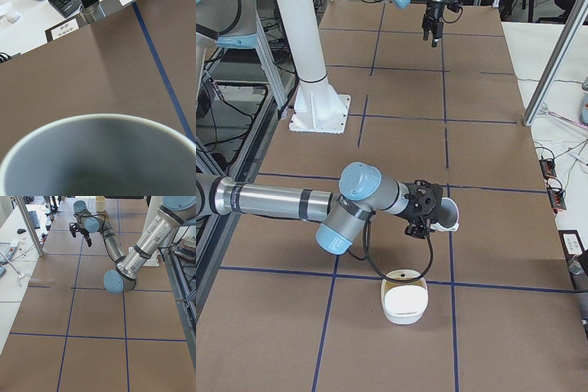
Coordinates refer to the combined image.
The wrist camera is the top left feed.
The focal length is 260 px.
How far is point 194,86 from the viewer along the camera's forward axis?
0.477 meters

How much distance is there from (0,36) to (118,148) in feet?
2.966

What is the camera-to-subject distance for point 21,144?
0.424 ft

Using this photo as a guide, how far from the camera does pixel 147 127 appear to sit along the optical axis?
141mm

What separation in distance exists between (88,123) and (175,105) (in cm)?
35.6

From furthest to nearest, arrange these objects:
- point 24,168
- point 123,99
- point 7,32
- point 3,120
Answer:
point 7,32
point 3,120
point 123,99
point 24,168

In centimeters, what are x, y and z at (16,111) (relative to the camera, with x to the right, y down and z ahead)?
(-19.2, 3.2, 59.3)

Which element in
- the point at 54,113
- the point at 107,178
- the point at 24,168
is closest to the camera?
the point at 24,168

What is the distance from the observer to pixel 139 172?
0.498 ft

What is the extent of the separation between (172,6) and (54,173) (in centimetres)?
53.3

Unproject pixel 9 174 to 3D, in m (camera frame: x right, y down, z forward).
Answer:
(-0.041, 0.035, 0.117)

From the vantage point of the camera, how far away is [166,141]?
13.6cm

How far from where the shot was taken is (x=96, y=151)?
0.152 metres

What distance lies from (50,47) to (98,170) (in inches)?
21.43

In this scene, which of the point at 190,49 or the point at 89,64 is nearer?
the point at 190,49

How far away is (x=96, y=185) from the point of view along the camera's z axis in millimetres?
158

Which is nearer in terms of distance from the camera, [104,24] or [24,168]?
[24,168]

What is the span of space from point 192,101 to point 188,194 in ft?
1.188

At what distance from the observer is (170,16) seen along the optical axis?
569mm

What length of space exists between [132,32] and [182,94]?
192 millimetres

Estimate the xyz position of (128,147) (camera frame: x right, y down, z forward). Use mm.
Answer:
(17, 28, 151)

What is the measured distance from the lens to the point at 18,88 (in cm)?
62.7
